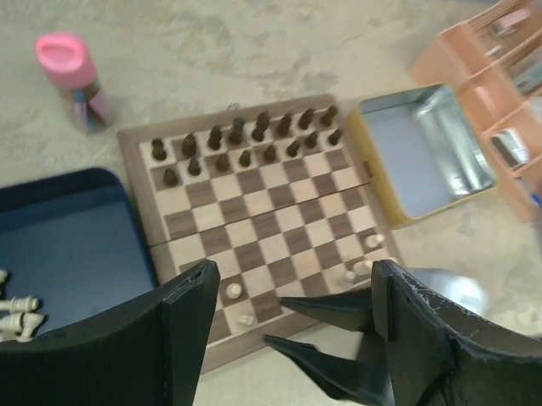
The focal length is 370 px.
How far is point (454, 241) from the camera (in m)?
0.548
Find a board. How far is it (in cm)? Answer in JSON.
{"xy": [279, 217], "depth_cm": 44.5}
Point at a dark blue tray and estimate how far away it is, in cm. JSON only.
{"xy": [63, 238], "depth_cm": 38.5}
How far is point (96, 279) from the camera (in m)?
0.384
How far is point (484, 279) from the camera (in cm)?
54.6
